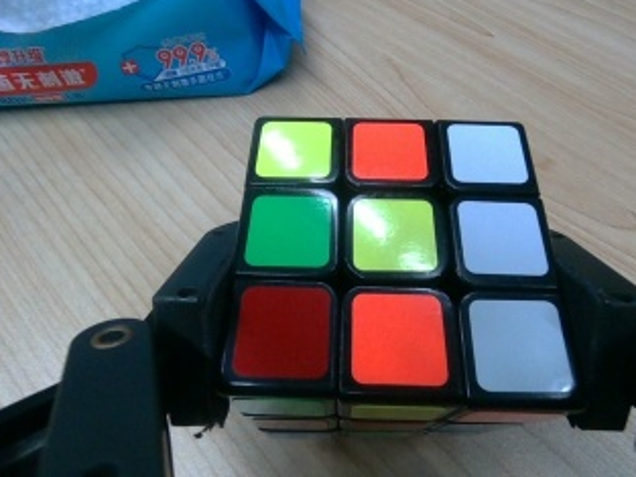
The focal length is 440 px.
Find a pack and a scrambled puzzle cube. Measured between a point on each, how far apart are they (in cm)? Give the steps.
Pack: pixel (98, 51), depth ≈ 17.9 cm
Scrambled puzzle cube: pixel (395, 260), depth ≈ 6.6 cm
Gap in the image plane ≈ 13.2 cm
Depth gap = 17.9 − 6.6 = 11.3 cm
Distance = √(gap in the image plane² + depth gap²) = √(13.2² + 11.3²) = 17.4 cm
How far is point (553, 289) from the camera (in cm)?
6.6
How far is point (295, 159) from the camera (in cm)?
7.6
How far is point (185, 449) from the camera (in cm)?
12.8
